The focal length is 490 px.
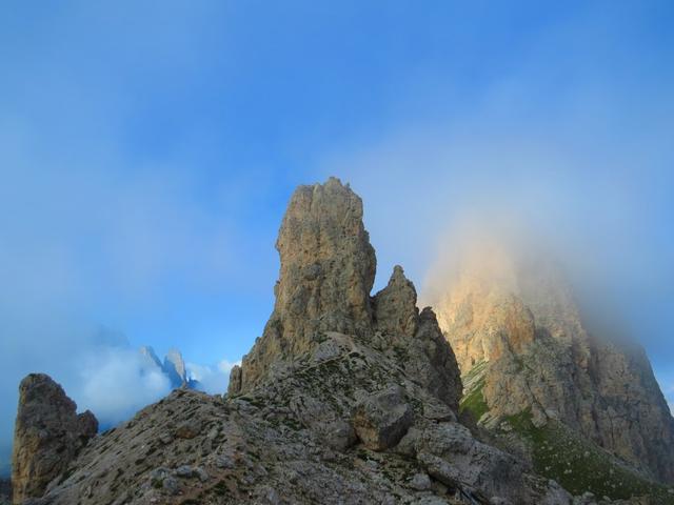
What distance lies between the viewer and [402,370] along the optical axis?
2324 inches

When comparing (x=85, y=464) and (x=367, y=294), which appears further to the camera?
(x=367, y=294)

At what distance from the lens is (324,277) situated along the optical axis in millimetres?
76375

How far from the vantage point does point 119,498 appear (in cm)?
2483

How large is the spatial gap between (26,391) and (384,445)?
106 ft

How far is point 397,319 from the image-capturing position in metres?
71.4

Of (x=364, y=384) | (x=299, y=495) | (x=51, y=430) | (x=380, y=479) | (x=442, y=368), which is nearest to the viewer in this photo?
(x=299, y=495)

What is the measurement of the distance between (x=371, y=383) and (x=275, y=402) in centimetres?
1167

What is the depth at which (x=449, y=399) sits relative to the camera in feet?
220

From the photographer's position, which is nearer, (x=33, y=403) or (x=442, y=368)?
(x=33, y=403)

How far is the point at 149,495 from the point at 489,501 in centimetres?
2519

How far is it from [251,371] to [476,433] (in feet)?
116

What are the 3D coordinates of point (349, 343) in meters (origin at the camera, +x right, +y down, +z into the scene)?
(1.47, 11.05, 59.09)

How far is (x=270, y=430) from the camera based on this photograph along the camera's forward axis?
37.0 metres

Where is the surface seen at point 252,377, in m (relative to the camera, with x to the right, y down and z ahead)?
(-13.52, 19.90, 77.69)

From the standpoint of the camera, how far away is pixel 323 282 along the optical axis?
249ft

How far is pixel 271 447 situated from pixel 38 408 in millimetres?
25165

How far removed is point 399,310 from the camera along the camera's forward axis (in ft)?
237

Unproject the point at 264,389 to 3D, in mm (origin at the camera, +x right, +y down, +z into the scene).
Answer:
(-6877, 13101, 46438)

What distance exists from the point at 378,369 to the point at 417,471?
17.5m

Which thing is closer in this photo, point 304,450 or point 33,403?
point 304,450

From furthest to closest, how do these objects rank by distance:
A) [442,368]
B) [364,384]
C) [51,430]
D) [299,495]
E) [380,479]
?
[442,368], [364,384], [51,430], [380,479], [299,495]

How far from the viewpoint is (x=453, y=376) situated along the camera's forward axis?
7381cm
